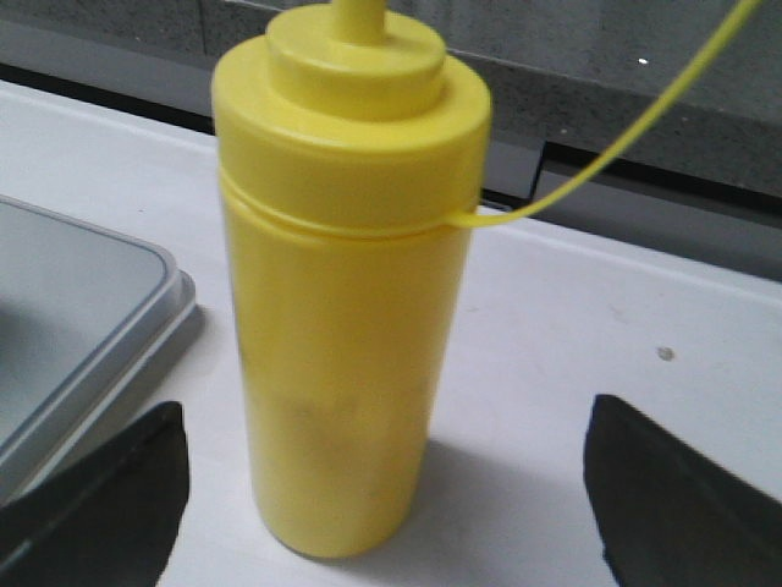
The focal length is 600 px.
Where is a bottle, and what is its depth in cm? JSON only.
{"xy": [348, 281], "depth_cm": 12.8}
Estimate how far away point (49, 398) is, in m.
0.212
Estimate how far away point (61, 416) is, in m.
0.213
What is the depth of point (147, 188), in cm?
37.4
